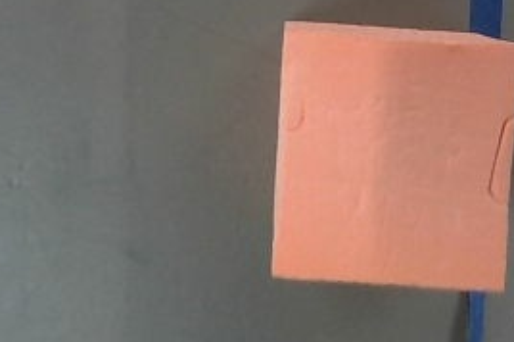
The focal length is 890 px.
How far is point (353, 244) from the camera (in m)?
0.222
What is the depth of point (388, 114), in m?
0.218
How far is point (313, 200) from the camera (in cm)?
22.1
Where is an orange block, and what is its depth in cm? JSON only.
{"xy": [397, 118], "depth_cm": 21.8}
